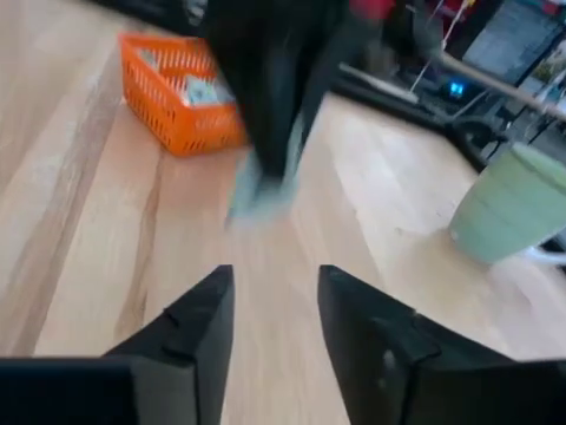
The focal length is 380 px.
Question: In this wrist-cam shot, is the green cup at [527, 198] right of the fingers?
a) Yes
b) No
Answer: a) Yes

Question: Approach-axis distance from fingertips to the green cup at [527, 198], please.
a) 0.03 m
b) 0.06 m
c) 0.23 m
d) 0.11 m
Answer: c) 0.23 m

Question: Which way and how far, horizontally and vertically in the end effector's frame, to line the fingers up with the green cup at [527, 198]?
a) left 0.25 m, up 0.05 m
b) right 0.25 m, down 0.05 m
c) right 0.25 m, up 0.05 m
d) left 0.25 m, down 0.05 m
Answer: b) right 0.25 m, down 0.05 m

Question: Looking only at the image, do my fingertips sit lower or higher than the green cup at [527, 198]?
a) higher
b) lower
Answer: b) lower

